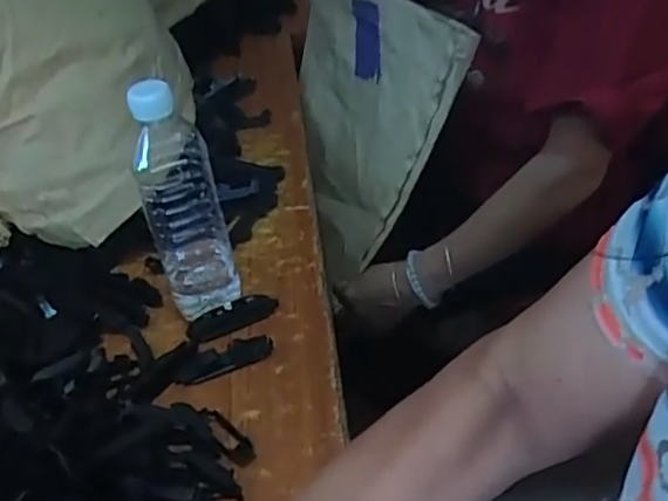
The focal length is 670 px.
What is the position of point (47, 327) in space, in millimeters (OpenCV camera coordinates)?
(-257, 69, 605)

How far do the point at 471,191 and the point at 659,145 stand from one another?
18.2 centimetres

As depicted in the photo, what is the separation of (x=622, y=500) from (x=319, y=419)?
10.11 inches

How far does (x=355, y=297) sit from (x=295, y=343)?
0.202m

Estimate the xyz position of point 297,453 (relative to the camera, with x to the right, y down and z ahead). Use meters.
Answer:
(-0.027, 0.150, 0.498)

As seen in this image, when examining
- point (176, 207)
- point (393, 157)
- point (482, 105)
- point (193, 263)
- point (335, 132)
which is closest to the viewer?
point (176, 207)

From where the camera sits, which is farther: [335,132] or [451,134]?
[335,132]

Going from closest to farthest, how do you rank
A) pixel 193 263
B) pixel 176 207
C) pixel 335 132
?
pixel 176 207 < pixel 193 263 < pixel 335 132

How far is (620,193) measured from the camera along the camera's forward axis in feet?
2.190

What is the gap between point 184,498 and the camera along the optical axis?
464 mm

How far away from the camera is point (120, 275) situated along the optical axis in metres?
0.656

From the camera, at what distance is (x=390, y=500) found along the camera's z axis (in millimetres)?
349

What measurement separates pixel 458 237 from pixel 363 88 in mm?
272

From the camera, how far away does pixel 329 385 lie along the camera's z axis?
54.1cm

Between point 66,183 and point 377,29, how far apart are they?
42.0cm

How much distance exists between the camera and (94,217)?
0.646 metres

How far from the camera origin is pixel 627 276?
0.955ft

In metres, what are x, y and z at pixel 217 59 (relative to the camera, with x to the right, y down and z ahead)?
(-0.177, -0.291, 1.021)

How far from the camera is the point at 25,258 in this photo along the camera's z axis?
2.124ft

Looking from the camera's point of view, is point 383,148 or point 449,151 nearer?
point 449,151

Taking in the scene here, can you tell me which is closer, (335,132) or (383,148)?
(383,148)

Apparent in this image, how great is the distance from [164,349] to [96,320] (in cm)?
7.4

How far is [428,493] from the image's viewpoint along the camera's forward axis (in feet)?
1.170
